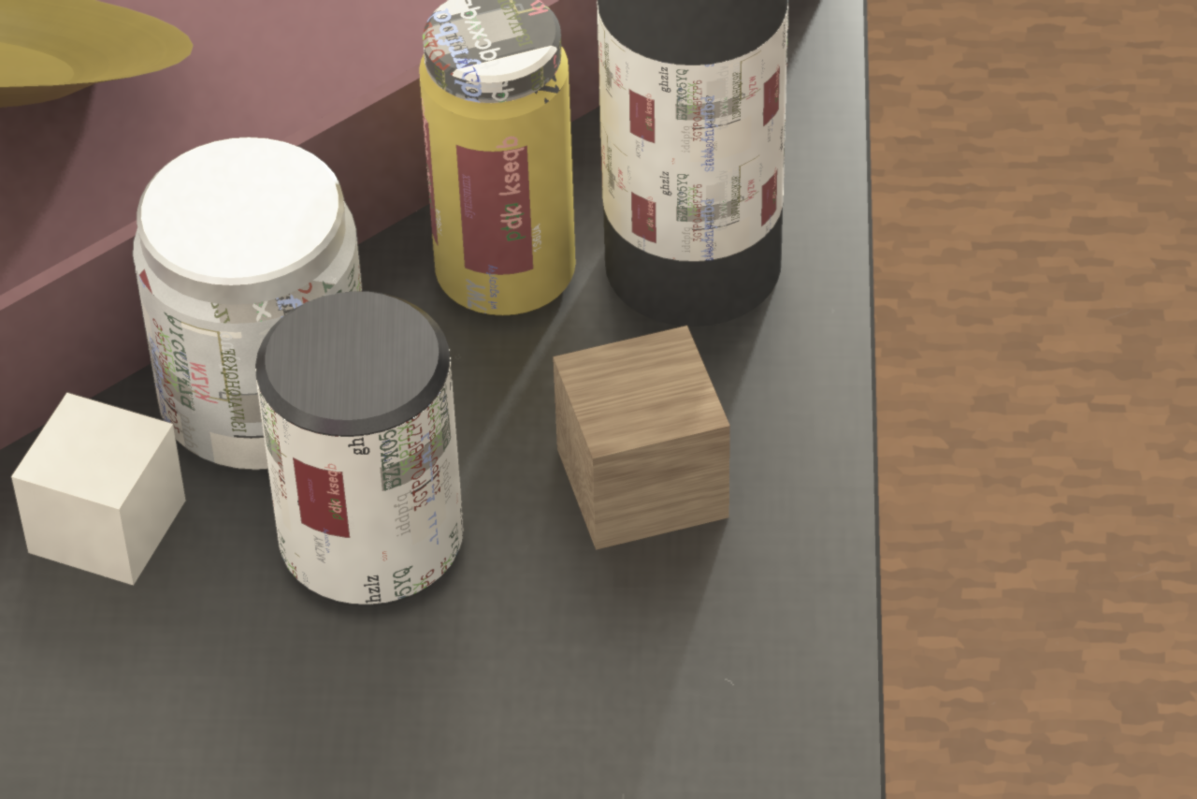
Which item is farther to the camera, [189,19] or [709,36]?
[189,19]

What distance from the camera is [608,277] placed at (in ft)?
4.981

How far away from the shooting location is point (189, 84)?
5.255 ft

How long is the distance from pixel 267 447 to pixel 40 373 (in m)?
0.137

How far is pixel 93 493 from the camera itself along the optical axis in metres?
1.384

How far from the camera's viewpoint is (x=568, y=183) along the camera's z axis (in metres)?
1.470

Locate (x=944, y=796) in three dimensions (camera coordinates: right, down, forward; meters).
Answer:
(0.240, 0.275, 2.459)

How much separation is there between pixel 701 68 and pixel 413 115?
16.9 centimetres

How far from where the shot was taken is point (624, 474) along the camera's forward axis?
139.1 centimetres

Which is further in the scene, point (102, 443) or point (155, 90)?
point (155, 90)

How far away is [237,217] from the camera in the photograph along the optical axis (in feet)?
4.560

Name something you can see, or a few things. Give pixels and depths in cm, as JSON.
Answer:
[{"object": "block", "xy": [99, 488], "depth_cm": 138.5}]

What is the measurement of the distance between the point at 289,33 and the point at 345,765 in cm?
41.2

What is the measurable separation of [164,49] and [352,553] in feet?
0.969

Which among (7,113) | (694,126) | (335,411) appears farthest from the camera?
(7,113)

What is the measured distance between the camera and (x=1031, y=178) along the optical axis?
2861 millimetres

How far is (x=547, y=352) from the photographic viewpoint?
1.492 meters

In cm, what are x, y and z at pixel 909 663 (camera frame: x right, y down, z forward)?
(22.2, 18.9, 253.7)
